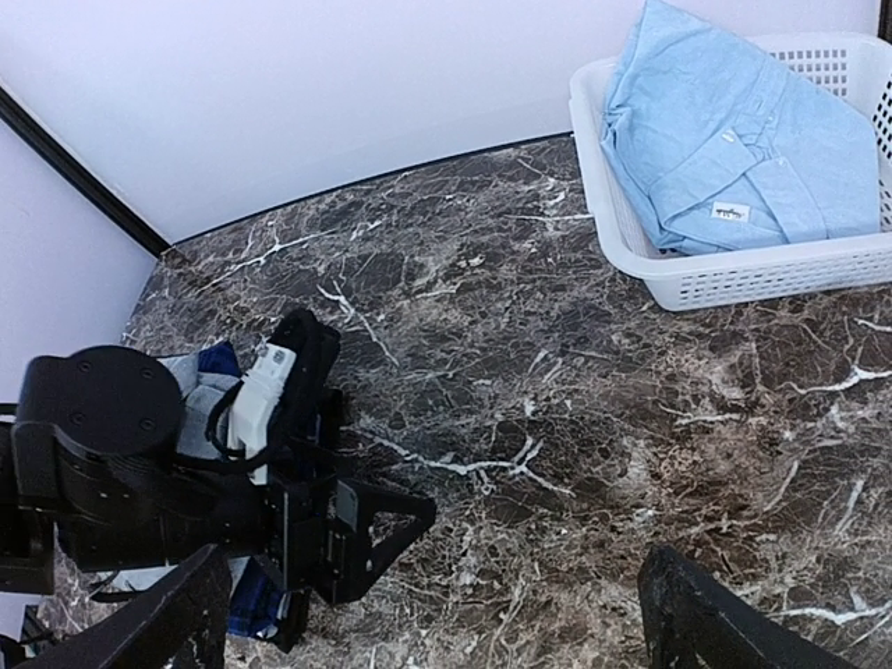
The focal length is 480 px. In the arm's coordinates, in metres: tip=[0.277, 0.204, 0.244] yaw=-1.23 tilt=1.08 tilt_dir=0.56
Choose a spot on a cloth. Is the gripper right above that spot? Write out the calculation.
Cloth: at (732, 154)
Spot straight below the gripper: (573, 599)
Gap right in the picture ~ 0.214 m
Gap up in the picture ~ 0.327 m
Picture right, in the arm's axes = (cos(yaw), sin(yaw)) = (cos(-1.23), sin(-1.23)) = (0.334, -0.942)
Picture up, in the arm's axes = (-sin(yaw), cos(yaw)) = (0.942, 0.334)
Move = gap right * picture right + gap up * picture up = 0.214 * (0.334, -0.942) + 0.327 * (0.942, 0.334) = (0.380, -0.092) m
New position = tip + move = (0.277, 0.204) + (0.380, -0.092) = (0.657, 0.112) m
Distance to move = sqrt(0.380**2 + (-0.092)**2) = 0.391 m
Lined up (within 0.02 m)? 0.391 >= 0.02, so no
